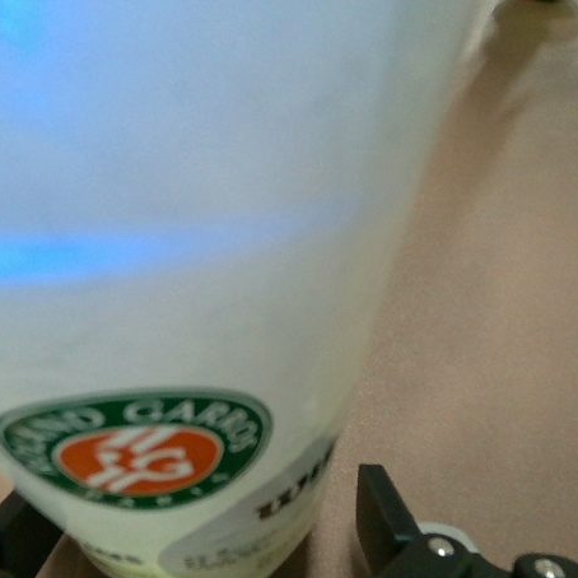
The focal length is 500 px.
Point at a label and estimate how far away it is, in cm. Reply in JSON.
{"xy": [152, 448], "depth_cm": 6.9}
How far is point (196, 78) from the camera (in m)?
0.054
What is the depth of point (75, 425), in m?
0.065
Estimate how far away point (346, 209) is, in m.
0.100
